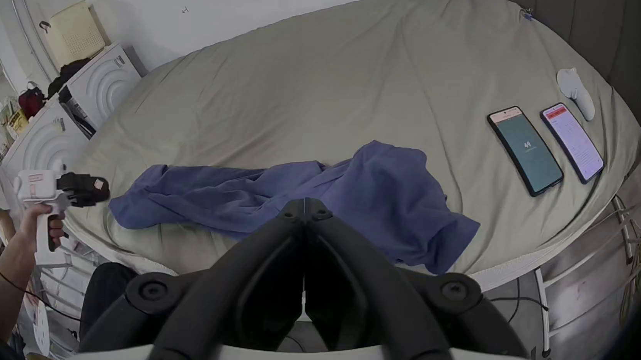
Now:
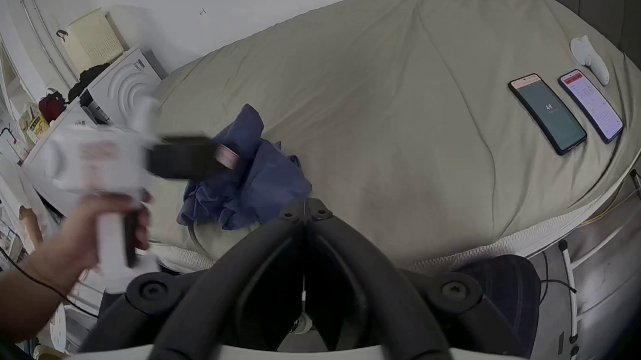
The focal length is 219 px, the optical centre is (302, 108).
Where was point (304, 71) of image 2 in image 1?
[279, 85]
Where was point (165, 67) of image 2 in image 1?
[146, 64]
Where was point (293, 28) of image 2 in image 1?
[274, 34]
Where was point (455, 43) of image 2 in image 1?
[436, 66]
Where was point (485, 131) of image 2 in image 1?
[457, 167]
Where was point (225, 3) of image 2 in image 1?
[208, 3]
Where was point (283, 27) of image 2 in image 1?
[265, 33]
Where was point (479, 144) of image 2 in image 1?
[448, 181]
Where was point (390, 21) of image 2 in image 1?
[372, 37]
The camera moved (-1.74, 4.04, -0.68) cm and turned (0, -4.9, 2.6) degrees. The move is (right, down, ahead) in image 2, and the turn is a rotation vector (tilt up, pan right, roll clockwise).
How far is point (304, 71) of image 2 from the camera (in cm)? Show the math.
In image 1: (279, 85)
Lens distortion: small
Corrected for the turn = (279, 85) rotated by (0, 4.9, -2.6) degrees = (297, 86)
Parallax in y = 86 − 71 = 15 px
Pixels from centre = 86 − 108 = -22 px
Depth = (focal length × move down − pixels from centre × move ahead) / parallax = (219 × 4.04 − (-22) × (-0.68)) / 15 = (884.76 − 14.96) / 15 = 869.8 / 15 = 58.0 cm
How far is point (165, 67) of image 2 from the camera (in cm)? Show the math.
In image 1: (146, 64)
Lens distortion: too large to triangulate
Estimated depth ≈ 156.2 cm
